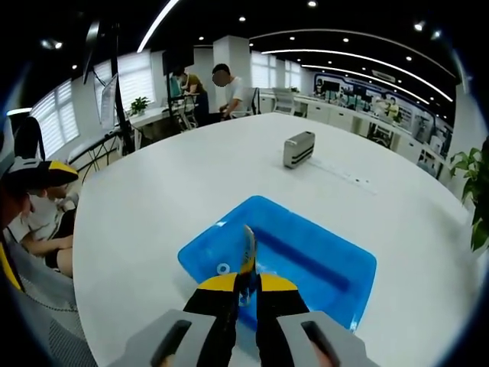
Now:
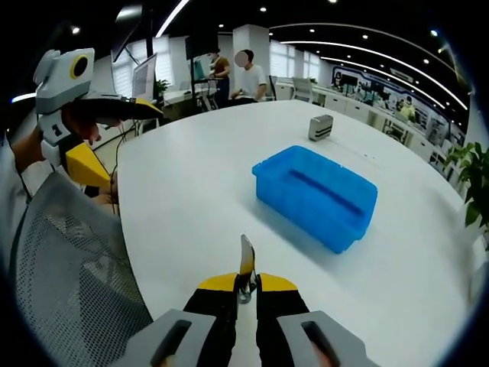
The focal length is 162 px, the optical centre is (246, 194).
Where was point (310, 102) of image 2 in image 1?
[292, 112]
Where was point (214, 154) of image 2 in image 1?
[163, 200]
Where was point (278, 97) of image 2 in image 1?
[259, 109]
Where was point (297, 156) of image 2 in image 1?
[258, 210]
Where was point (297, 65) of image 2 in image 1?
[279, 75]
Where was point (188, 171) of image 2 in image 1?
[132, 228]
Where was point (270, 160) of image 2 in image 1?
[211, 231]
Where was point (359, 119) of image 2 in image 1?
[343, 127]
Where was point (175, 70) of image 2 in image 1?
[156, 86]
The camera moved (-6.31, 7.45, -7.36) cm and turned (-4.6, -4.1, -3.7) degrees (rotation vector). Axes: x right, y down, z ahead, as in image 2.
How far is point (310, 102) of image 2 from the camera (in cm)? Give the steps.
In image 1: (292, 112)
Lens distortion: too large to triangulate
Depth ≈ 215.6 cm
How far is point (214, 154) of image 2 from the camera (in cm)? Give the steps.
In image 1: (163, 200)
Lens distortion: too large to triangulate
Depth ≈ 36.6 cm
